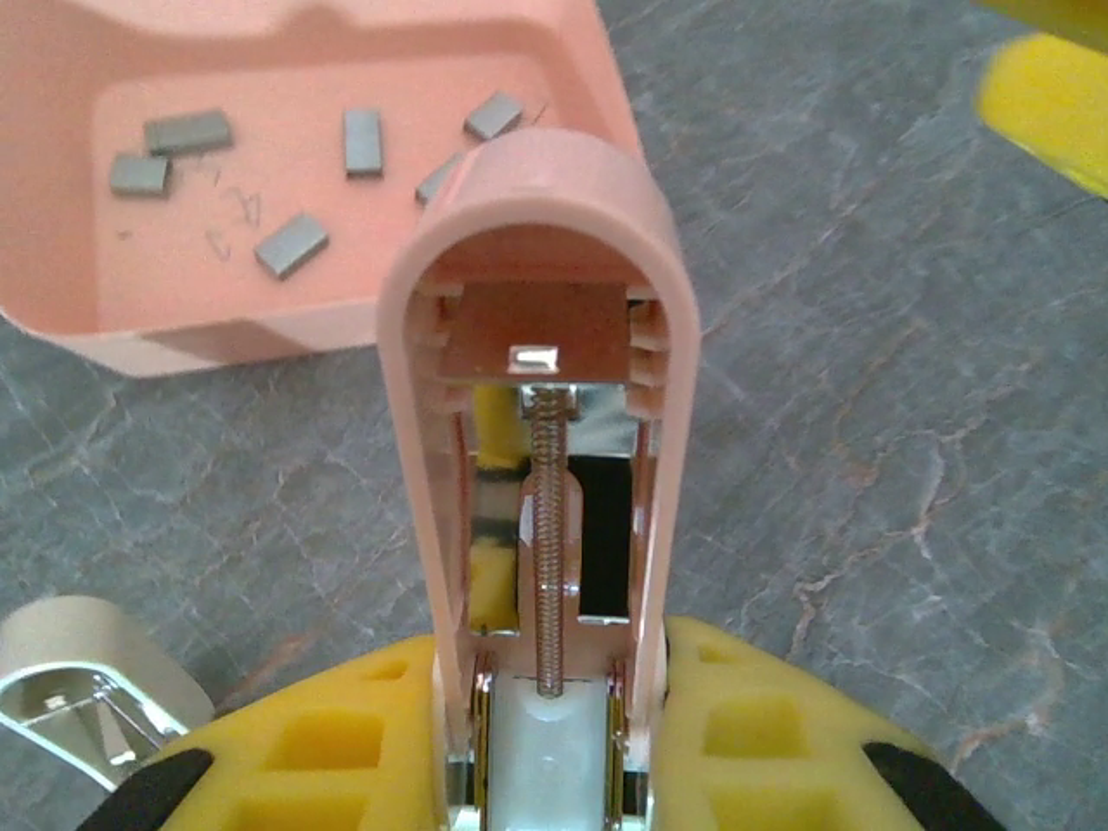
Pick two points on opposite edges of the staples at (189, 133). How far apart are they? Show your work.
True span: about 2.9 cm
Edge pixels: (146, 141), (231, 126)
Span in pixels = sqrt((231 - 146)^2 + (141 - 126)^2) = 86 px
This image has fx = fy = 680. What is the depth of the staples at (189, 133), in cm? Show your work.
Depth = focal length * true span / span in pixels = 680 * 2.9 / 86 = 22.9 cm
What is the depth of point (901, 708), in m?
0.210
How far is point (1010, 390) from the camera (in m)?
0.252
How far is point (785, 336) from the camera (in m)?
0.246
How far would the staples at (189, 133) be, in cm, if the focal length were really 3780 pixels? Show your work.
Depth = focal length * true span / span in pixels = 3780 * 2.9 / 86 = 127.5 cm
